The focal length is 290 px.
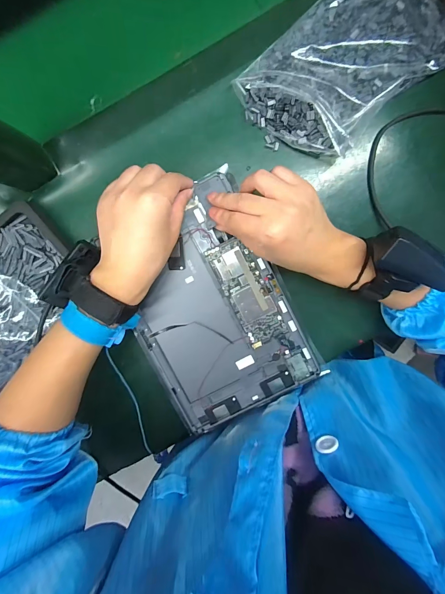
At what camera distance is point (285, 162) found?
0.329 m

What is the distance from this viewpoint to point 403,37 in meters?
0.286

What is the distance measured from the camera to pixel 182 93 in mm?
309

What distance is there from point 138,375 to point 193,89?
0.347 meters

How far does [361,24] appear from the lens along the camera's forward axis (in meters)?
0.286

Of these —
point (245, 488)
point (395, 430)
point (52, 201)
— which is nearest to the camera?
point (245, 488)

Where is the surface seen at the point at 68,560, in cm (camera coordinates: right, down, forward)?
(-10.8, 18.2, 22.4)

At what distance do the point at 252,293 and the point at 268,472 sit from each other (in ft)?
0.548

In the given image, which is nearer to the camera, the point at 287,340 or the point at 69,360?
the point at 69,360

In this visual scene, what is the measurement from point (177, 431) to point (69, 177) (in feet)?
1.121

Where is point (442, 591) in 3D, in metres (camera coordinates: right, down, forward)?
(0.113, 0.150, 0.166)

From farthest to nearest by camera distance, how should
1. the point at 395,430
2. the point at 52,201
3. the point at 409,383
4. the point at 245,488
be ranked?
the point at 52,201 → the point at 409,383 → the point at 395,430 → the point at 245,488

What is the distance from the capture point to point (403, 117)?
318 mm

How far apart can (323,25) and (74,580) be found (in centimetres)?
52.8

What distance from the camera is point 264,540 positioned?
0.658ft

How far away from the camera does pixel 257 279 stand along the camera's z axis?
1.077ft

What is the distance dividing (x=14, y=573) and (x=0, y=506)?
43 millimetres

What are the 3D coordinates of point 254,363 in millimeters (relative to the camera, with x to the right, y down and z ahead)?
(37, 74, 352)

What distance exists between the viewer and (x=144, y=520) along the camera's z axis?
26.5 centimetres

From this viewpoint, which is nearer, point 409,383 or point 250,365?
point 409,383

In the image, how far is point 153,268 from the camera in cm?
27.1

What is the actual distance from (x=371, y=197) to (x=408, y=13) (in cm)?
18.8

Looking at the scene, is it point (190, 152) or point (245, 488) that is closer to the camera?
point (245, 488)
